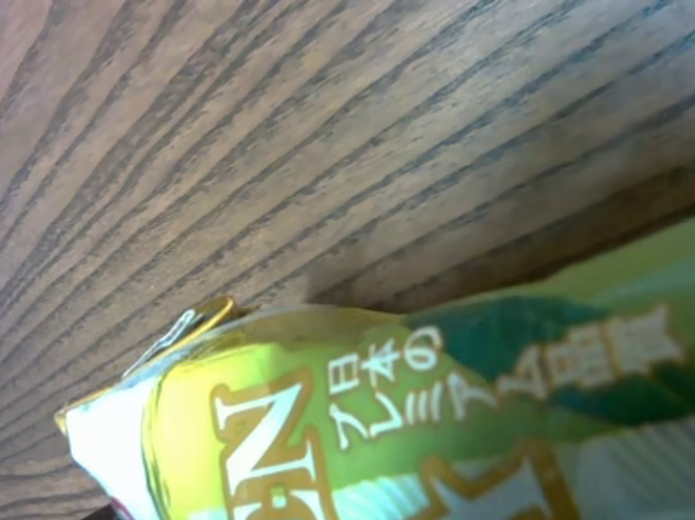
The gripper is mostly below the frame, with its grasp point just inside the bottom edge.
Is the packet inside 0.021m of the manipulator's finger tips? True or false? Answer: false
